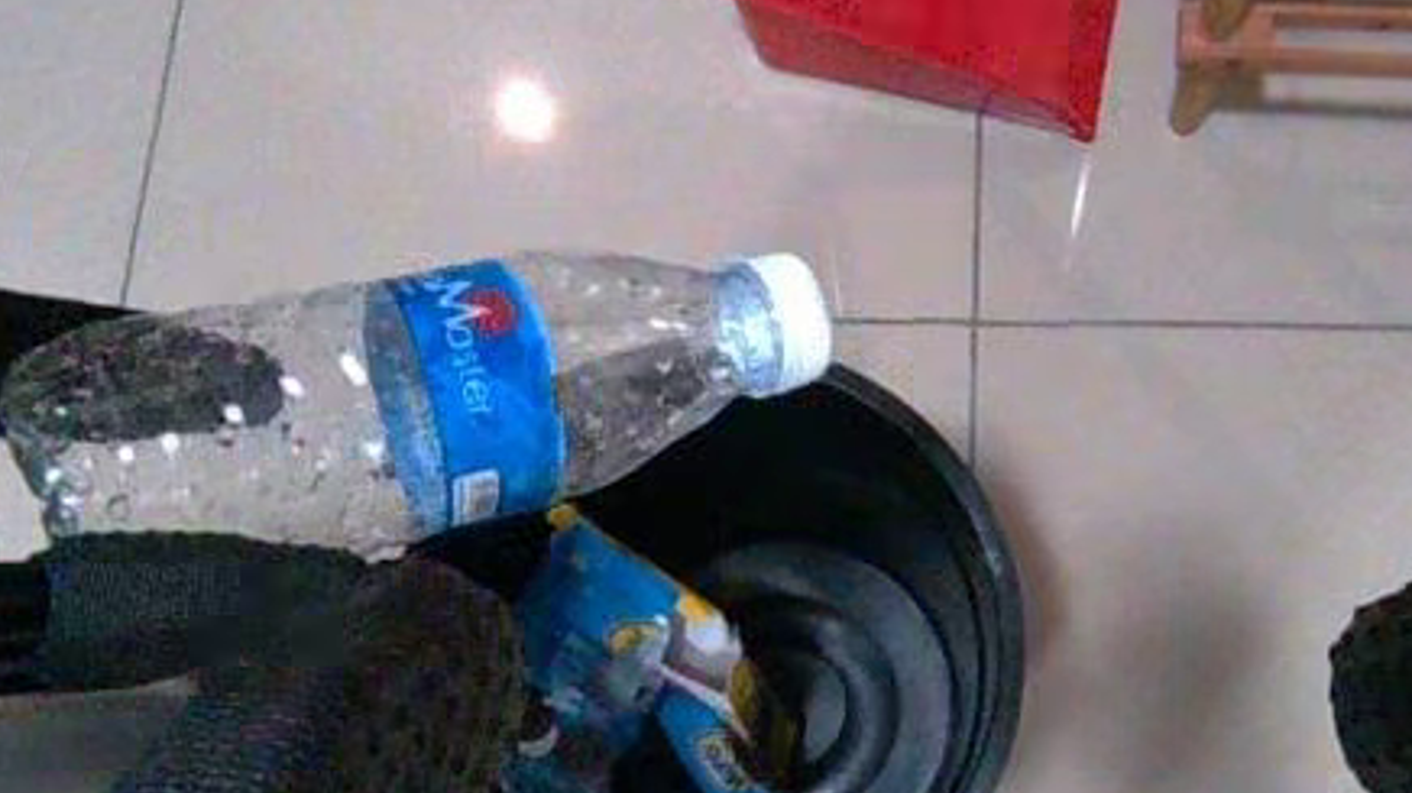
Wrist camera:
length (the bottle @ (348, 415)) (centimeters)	15.1
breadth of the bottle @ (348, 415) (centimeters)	4.6
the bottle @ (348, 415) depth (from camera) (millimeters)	224
